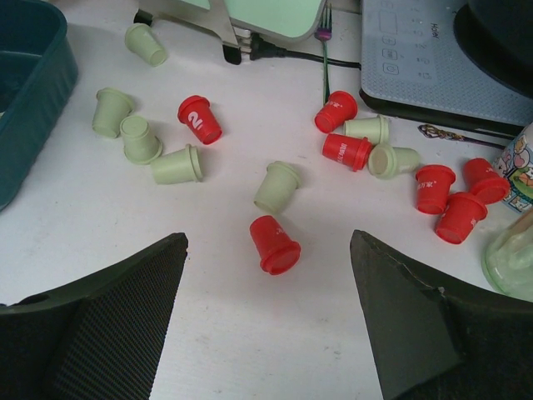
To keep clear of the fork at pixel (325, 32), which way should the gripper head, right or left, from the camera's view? left
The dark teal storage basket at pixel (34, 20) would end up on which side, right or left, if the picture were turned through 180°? right
